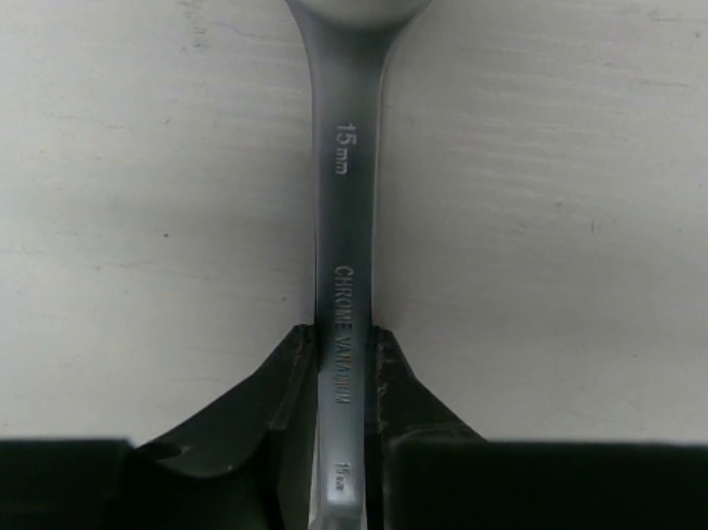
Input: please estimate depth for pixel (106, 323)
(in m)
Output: 0.156 metres
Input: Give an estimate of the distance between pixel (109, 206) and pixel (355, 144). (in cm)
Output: 6.0 centimetres
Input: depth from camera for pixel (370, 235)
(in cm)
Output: 13.2 centimetres
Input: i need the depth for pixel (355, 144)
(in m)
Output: 0.121 metres
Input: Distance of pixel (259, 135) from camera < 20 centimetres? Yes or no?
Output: yes
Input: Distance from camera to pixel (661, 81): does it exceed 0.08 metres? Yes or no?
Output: yes
